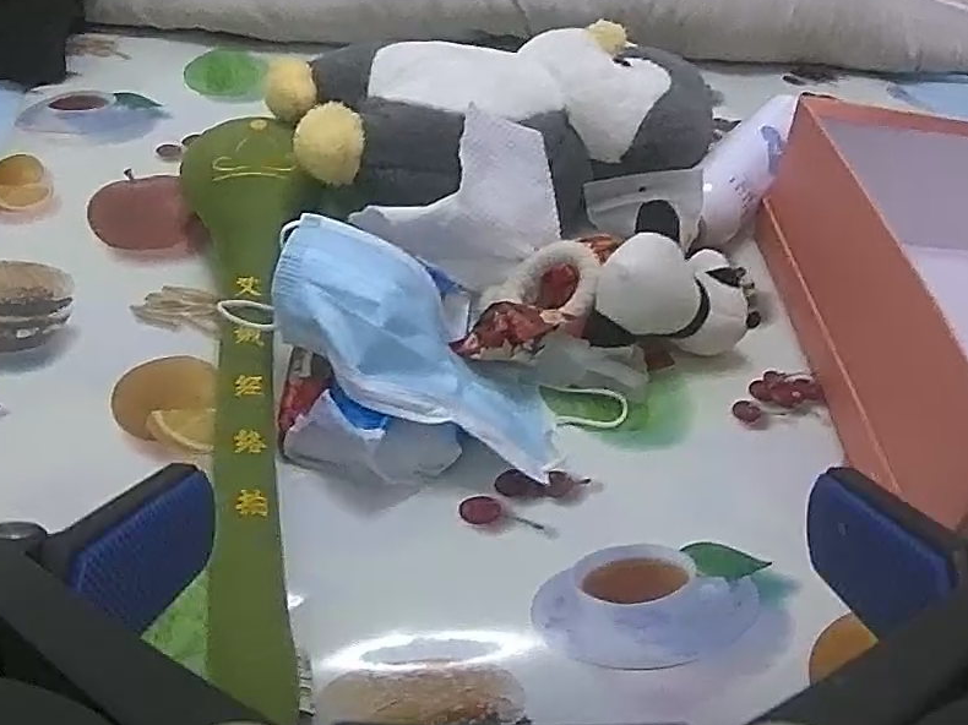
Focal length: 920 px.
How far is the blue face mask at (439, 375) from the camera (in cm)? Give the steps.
Actual span ≈ 17.9 cm
Endpoints: (284, 242), (549, 470)
Apparent span = sqrt((549 - 284)^2 + (470 - 242)^2) = 350 px
Depth = focal length * actual span / apparent span = 920 * 17.9 / 350 = 47.1 cm
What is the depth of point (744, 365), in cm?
56.5
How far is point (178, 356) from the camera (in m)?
0.500
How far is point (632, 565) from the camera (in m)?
0.429
